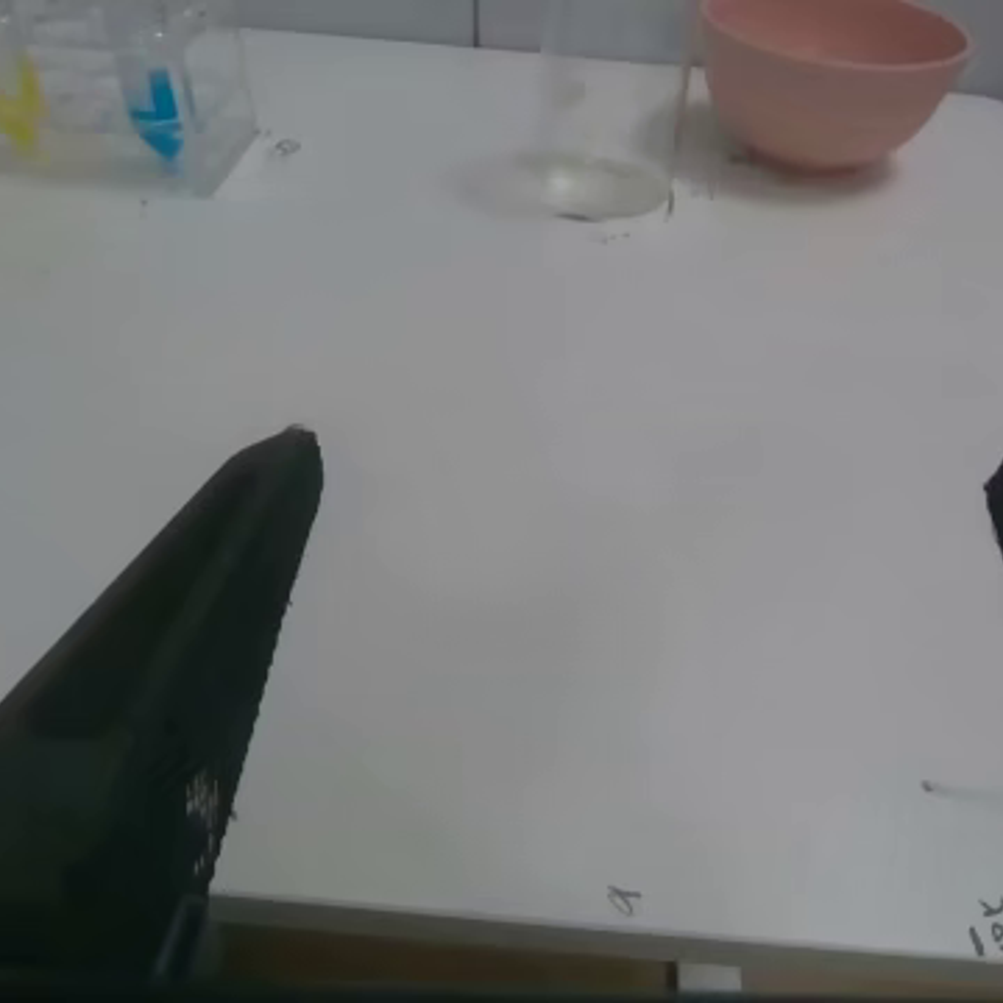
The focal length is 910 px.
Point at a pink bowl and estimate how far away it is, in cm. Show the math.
Position in the image: (837, 71)
Edges: (709, 86), (951, 86)
Span in pixels = 951 - 709 = 242 px
Actual span ~ 12.6 cm
Distance = focal length * actual span / span in pixels = 910 * 12.6 / 242 = 47.4 cm
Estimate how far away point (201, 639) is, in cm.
8.6
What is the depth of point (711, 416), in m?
0.352
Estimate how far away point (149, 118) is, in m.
0.438
